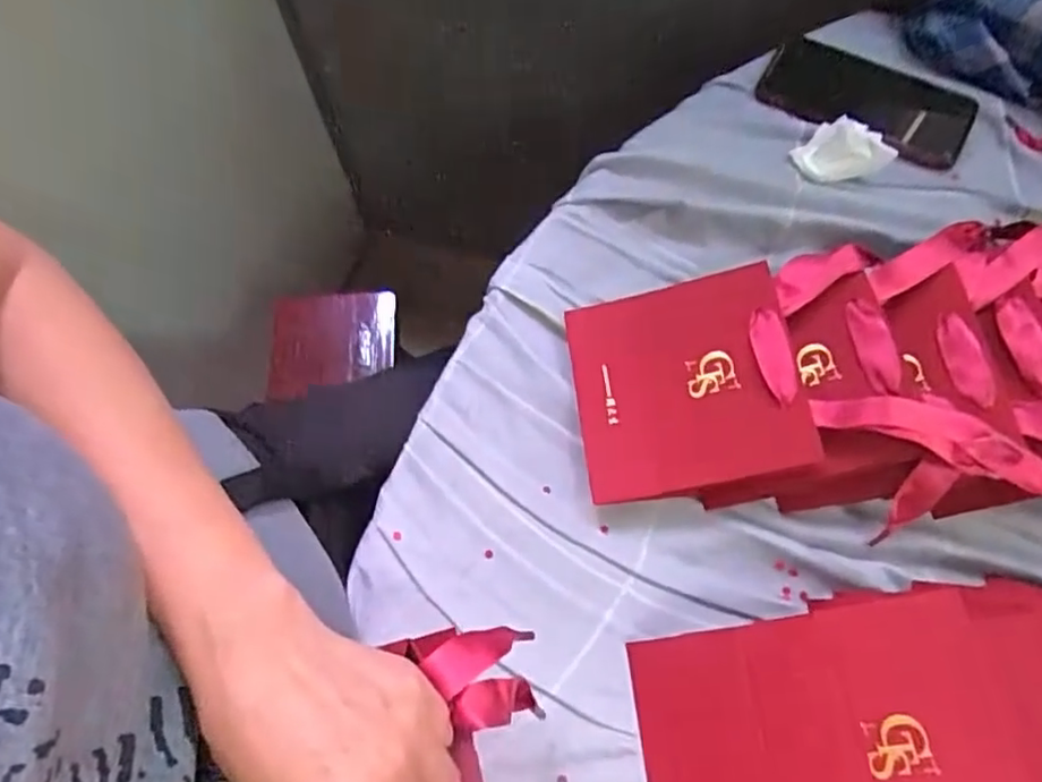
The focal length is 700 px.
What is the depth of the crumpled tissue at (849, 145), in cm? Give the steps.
Edges: (808, 178), (868, 127)
Physical span ≈ 6.0 cm
Apparent span = √((868 - 808)² + (178 - 127)²) = 79 px
Depth = focal length × physical span / apparent span = 700 × 6.0 / 79 = 53.2 cm
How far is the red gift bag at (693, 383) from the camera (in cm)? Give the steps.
Edges: (584, 454), (806, 399)
Physical span ≈ 14.7 cm
Apparent span = √((806 - 584)² + (454 - 399)²) = 229 px
Depth = focal length × physical span / apparent span = 700 × 14.7 / 229 = 44.9 cm
